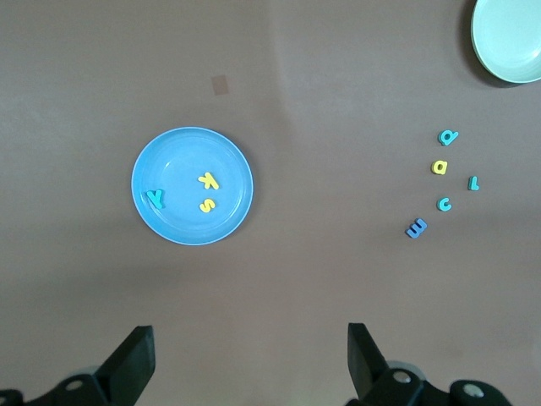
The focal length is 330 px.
Pixel (440, 182) has a depth from the camera of 61 centimetres.
distance from pixel (216, 283) to pixel (183, 386) is roughly 22 centimetres
Looking through the camera, pixel (216, 283) is about 60 centimetres away.
Seen from the camera, pixel (19, 52) lies at a depth of 50 centimetres.
